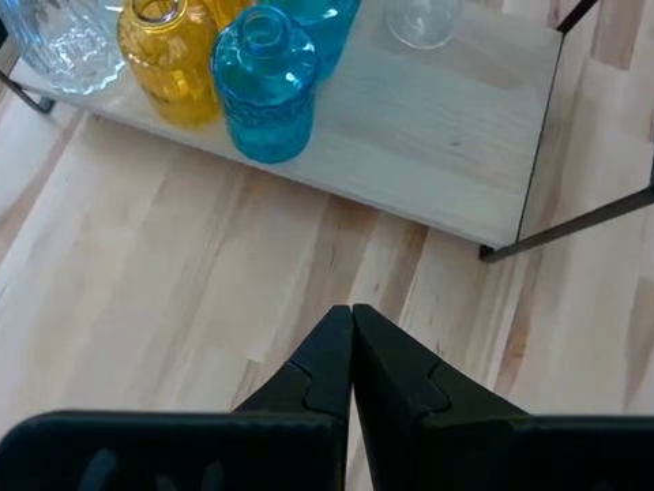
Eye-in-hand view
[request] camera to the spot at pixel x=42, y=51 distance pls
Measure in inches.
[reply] 12.0
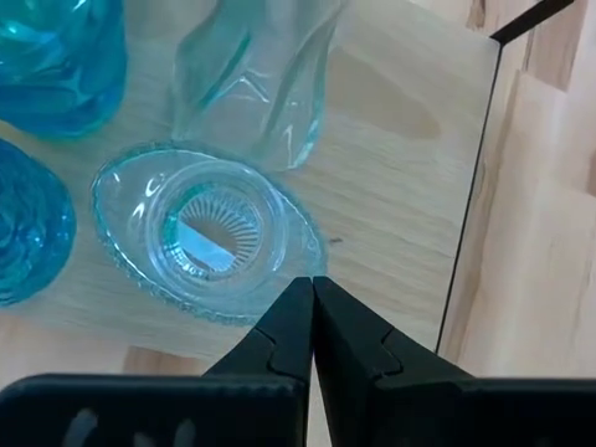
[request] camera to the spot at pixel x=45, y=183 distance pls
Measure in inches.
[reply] 5.1
